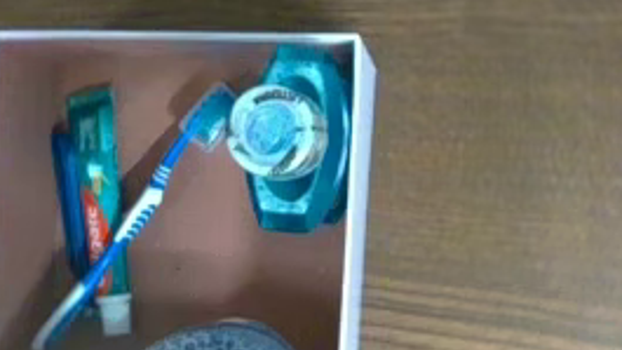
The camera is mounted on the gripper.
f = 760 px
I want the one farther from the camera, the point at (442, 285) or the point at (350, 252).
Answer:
The point at (442, 285).
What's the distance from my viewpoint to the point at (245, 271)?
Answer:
43.9cm.
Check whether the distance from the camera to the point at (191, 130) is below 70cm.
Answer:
Yes.
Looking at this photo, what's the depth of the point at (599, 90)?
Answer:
41.3cm.
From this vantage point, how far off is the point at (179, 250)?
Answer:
44.4cm.
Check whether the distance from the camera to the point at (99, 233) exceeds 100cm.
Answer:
No.
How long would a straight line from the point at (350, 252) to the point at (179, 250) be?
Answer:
13.7cm.
